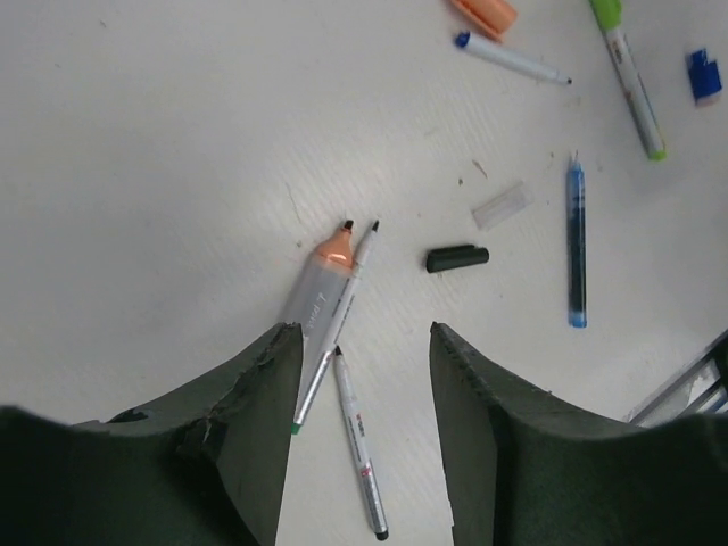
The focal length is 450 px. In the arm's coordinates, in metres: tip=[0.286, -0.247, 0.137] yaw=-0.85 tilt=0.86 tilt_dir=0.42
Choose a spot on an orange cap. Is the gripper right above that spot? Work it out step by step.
Orange cap: at (494, 16)
Spot straight below the gripper: (305, 296)
Offset right in the picture ≈ 0.109 m
Offset up in the picture ≈ 0.162 m
Picture right, in the arm's axes = (cos(yaw), sin(yaw)) = (cos(-0.85), sin(-0.85)) = (0.660, -0.751)
Picture up, in the arm's axes = (-sin(yaw), cos(yaw)) = (0.751, 0.660)
Move = offset right × picture right + offset up × picture up = 0.109 × (0.660, -0.751) + 0.162 × (0.751, 0.660) = (0.194, 0.025) m
Goal = tip + move = (0.286, -0.247) + (0.194, 0.025) = (0.480, -0.222) m
Distance to move = √(0.194² + 0.025²) = 0.196 m
Lined up (within 0.02 m)? 0.196 ≥ 0.02, so no
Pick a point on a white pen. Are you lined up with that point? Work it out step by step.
White pen: at (476, 44)
Spot straight below the gripper: (305, 296)
Offset right in the picture ≈ 0.104 m
Offset up in the picture ≈ 0.150 m
Picture right, in the arm's axes = (cos(yaw), sin(yaw)) = (cos(-0.85), sin(-0.85)) = (0.660, -0.751)
Picture up, in the arm's axes = (-sin(yaw), cos(yaw)) = (0.751, 0.660)
Move = offset right × picture right + offset up × picture up = 0.104 × (0.660, -0.751) + 0.150 × (0.751, 0.660) = (0.181, 0.021) m
Goal = tip + move = (0.286, -0.247) + (0.181, 0.021) = (0.467, -0.226) m
Distance to move = √(0.181² + 0.021²) = 0.182 m
Lined up (within 0.02 m)? 0.182 ≥ 0.02, so no
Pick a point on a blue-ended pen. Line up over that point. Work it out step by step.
Blue-ended pen: at (577, 192)
Spot straight below the gripper: (305, 296)
Offset right in the picture ≈ 0.189 m
Offset up in the picture ≈ 0.065 m
Picture right, in the arm's axes = (cos(yaw), sin(yaw)) = (cos(-0.85), sin(-0.85)) = (0.660, -0.751)
Picture up, in the arm's axes = (-sin(yaw), cos(yaw)) = (0.751, 0.660)
Move = offset right × picture right + offset up × picture up = 0.189 × (0.660, -0.751) + 0.065 × (0.751, 0.660) = (0.174, -0.099) m
Goal = tip + move = (0.286, -0.247) + (0.174, -0.099) = (0.460, -0.346) m
Distance to move = √(0.174² + (-0.099)²) = 0.200 m
Lined up already (within 0.02 m)? 0.200 ≥ 0.02, so no
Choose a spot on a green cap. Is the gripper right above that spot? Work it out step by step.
Green cap: at (607, 19)
Spot straight below the gripper: (305, 296)
Offset right in the picture ≈ 0.204 m
Offset up in the picture ≈ 0.180 m
Picture right, in the arm's axes = (cos(yaw), sin(yaw)) = (cos(-0.85), sin(-0.85)) = (0.660, -0.751)
Picture up, in the arm's axes = (-sin(yaw), cos(yaw)) = (0.751, 0.660)
Move = offset right × picture right + offset up × picture up = 0.204 × (0.660, -0.751) + 0.180 × (0.751, 0.660) = (0.270, -0.034) m
Goal = tip + move = (0.286, -0.247) + (0.270, -0.034) = (0.556, -0.281) m
Distance to move = √(0.270² + (-0.034)²) = 0.272 m
Lined up (within 0.02 m)? 0.272 ≥ 0.02, so no
